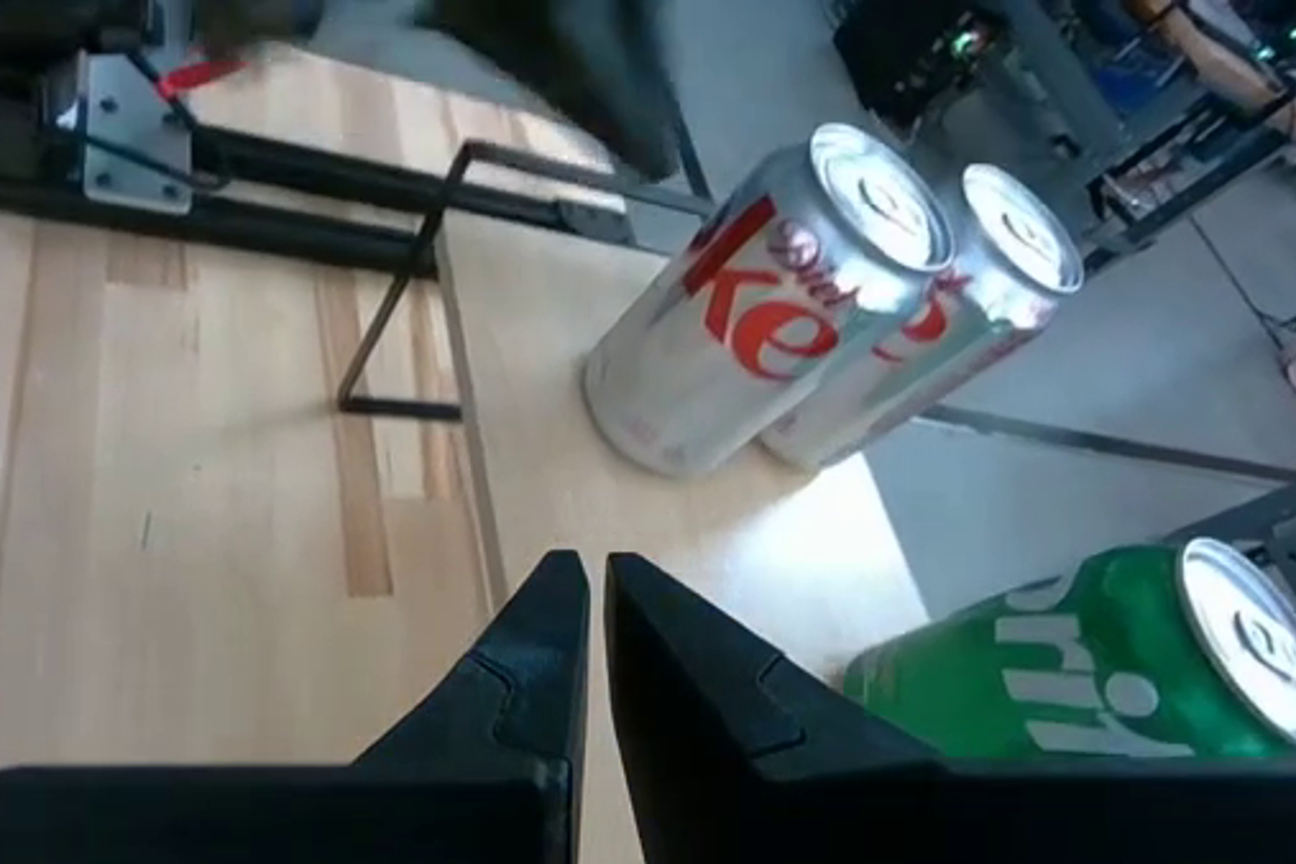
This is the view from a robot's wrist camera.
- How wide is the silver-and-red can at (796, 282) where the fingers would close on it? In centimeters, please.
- About 5.5 centimeters, judging by the image.
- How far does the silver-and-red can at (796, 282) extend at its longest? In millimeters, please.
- Roughly 131 millimeters.
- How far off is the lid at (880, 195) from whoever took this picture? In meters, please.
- 0.240 meters from the camera.
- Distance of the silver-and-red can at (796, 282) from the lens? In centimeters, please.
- Approximately 23.9 centimeters.
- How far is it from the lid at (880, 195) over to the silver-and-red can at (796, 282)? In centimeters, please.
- approx 3.6 centimeters
